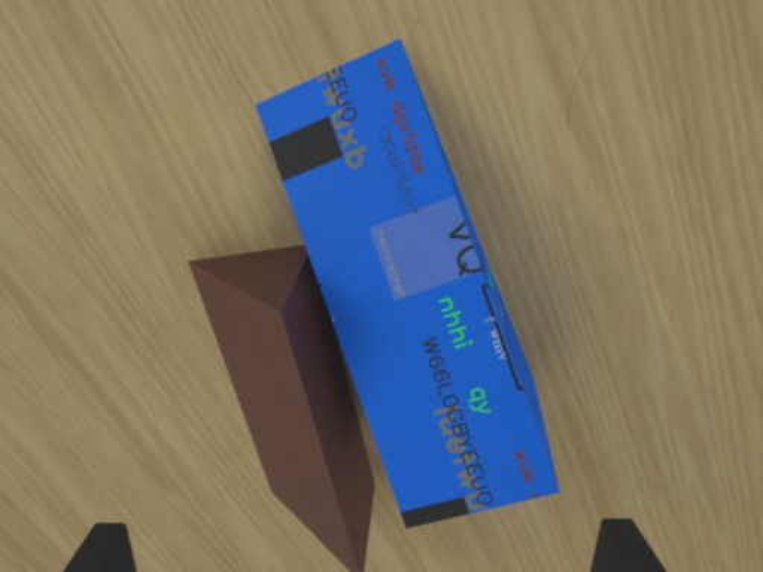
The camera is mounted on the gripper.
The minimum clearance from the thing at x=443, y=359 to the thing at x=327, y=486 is 0.4 cm.
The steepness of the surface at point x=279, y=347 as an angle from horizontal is 46°.
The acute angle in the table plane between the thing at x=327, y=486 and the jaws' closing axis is 79°.
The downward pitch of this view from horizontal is 62°.
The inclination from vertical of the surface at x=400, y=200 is 67°.
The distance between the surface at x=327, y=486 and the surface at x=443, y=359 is 5.9 cm.
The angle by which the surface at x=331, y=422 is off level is 90°.
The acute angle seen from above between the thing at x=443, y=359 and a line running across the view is 66°.
